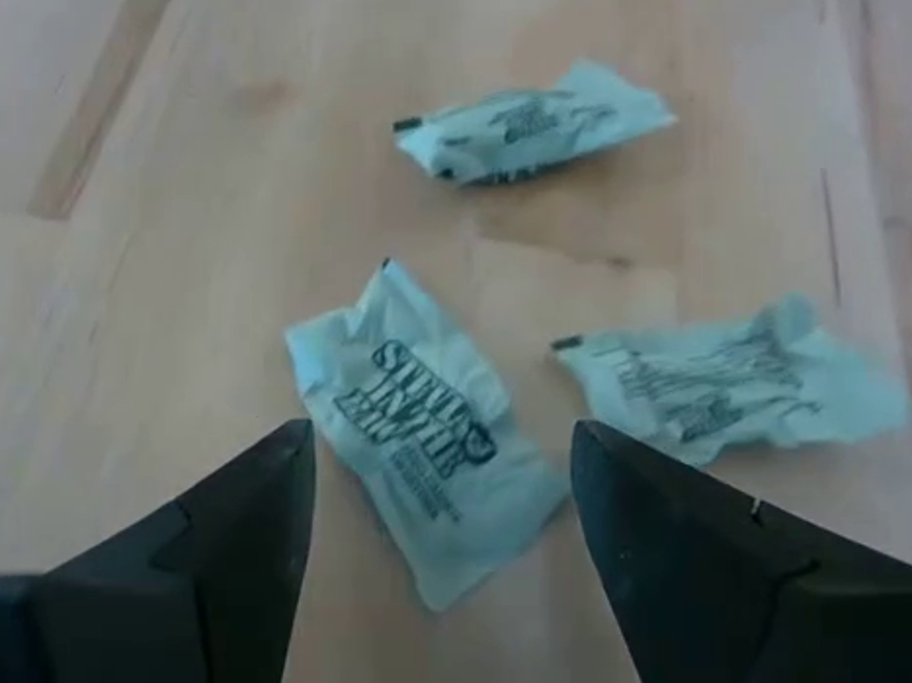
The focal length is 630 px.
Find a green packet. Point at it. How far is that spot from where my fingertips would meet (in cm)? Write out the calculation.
Where the fingertips would meet: at (446, 448), depth ≈ 11.0 cm
Green packet: at (489, 143), depth ≈ 13.3 cm
Ahead = object depth − fingertip depth = 13.3 − 11.0 = 2.3 cm
Right of the fingertips ≈ 1.1 cm
Down from the fingertips ≈ -6.0 cm
Total distance = √(ahead² + right² + down²) = √(2.3² + 1.1² + (-6.0)²) = 6.5 cm
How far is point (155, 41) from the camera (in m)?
0.157
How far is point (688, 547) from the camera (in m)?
0.072
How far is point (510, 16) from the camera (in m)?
0.165
